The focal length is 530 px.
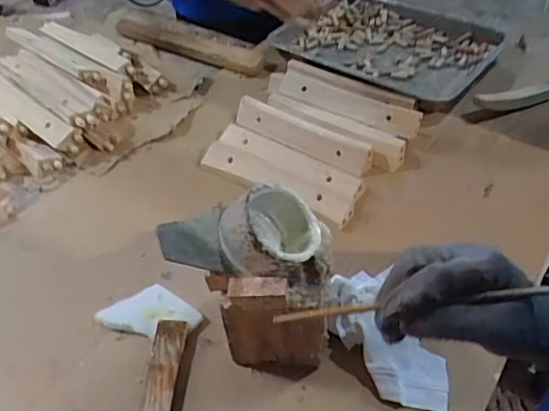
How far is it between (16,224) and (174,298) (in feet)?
0.91

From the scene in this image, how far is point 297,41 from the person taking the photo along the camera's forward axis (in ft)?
3.38

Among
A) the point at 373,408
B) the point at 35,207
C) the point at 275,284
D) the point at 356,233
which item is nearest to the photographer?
the point at 275,284

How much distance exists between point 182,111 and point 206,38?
0.24 m

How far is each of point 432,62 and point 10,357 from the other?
84.2cm

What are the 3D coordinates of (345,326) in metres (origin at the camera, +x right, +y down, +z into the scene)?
(0.078, 0.133, 0.589)

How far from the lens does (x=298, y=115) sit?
858 millimetres

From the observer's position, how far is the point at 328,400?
56.2 cm

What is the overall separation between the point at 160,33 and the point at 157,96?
215 mm

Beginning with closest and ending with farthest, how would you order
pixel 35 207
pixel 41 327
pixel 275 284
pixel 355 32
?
pixel 275 284, pixel 41 327, pixel 35 207, pixel 355 32

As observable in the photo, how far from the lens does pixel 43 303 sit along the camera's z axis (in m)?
0.66

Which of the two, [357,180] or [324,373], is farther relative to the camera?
[357,180]

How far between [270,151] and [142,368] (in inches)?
14.67

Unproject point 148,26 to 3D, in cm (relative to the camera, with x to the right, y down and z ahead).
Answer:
(-26.4, -37.6, 112.2)

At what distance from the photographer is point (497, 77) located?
0.92m

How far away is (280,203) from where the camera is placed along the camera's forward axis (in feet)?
1.69

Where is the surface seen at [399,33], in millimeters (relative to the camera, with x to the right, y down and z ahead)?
(249, -344, 1066)

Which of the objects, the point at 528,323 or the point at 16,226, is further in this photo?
the point at 16,226

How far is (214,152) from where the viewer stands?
2.679ft

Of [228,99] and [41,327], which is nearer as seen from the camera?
[41,327]

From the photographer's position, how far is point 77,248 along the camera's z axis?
73.1cm

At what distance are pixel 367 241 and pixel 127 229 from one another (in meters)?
0.33

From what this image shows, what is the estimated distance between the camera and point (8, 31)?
1034 mm
